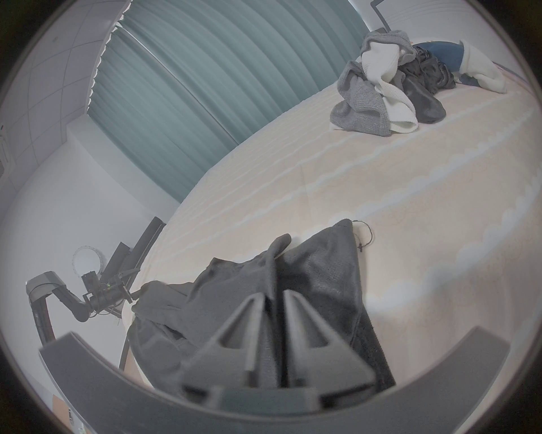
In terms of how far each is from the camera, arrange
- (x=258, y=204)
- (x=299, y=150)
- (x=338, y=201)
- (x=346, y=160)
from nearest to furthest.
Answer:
1. (x=338, y=201)
2. (x=346, y=160)
3. (x=258, y=204)
4. (x=299, y=150)

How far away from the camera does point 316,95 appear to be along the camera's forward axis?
2.501 ft

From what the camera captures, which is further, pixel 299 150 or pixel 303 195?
pixel 299 150

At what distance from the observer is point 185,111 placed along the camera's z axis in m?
1.236

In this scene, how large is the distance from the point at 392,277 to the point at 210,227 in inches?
13.45

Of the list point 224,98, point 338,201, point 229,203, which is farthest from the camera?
point 224,98

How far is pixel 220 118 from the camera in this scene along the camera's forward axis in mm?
1312

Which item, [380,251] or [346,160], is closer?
[380,251]

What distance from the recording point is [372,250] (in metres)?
0.099

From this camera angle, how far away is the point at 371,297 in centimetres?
8.0

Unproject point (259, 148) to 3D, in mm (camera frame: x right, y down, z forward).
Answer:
(-45, -277, 556)

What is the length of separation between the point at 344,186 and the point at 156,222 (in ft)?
8.523

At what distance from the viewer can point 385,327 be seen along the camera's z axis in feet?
0.205

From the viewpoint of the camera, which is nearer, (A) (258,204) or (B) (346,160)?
(B) (346,160)

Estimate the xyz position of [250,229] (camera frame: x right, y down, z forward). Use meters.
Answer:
(-0.031, 0.018, 0.221)

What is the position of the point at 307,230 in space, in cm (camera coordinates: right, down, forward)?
(3.9, 1.4, 15.2)

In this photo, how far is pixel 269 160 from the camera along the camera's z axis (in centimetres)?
37.5

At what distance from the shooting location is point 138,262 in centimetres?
153.7

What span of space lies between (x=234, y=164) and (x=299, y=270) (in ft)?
2.161

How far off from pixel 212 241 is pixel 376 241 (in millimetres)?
271

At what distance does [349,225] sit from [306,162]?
17.1cm

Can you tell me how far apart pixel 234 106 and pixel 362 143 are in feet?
4.938

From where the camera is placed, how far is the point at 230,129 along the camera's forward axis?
1397 mm
